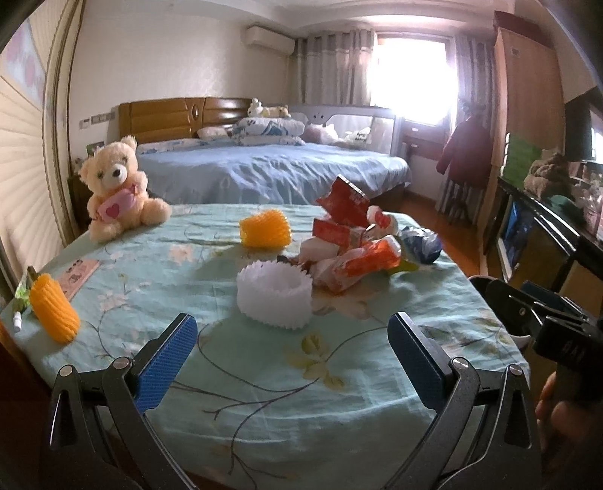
Depth-wise, which is further back, the red wrapper at pixel x=346, y=203 or the teddy bear at pixel x=120, y=204?
A: the teddy bear B: the red wrapper
A: the teddy bear
Give your best guess for how wide the red wrapper at pixel x=346, y=203 is.
A: 4.2 cm B: 7.1 cm C: 2.4 cm
B: 7.1 cm
